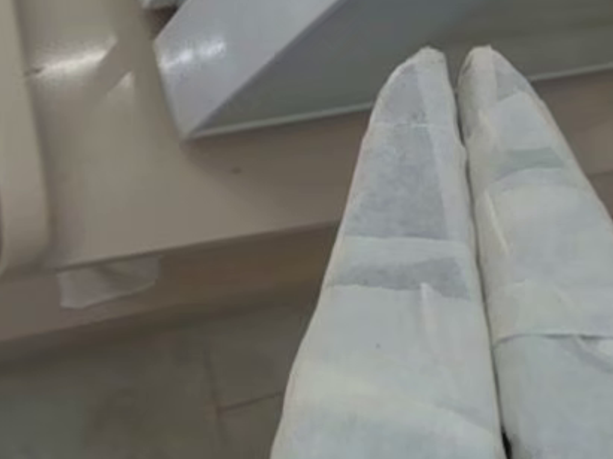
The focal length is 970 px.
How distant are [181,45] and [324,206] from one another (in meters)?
0.095

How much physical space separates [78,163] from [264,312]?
99.0cm

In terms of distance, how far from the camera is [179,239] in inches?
14.40

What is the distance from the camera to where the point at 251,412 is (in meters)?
1.329

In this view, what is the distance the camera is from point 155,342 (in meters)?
1.280

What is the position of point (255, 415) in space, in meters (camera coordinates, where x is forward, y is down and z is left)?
(1.329, 0.245, 0.065)

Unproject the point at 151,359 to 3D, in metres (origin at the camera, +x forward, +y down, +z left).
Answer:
(1.278, 0.165, 0.197)

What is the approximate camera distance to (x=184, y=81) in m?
0.343

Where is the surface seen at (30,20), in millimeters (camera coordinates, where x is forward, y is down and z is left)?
(356, -77, 101)

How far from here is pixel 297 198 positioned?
1.278 feet

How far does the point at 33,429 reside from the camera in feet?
3.956

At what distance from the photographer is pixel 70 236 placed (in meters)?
0.348

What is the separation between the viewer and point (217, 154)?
378 mm

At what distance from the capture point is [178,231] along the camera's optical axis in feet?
1.202

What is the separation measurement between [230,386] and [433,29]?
1063 mm
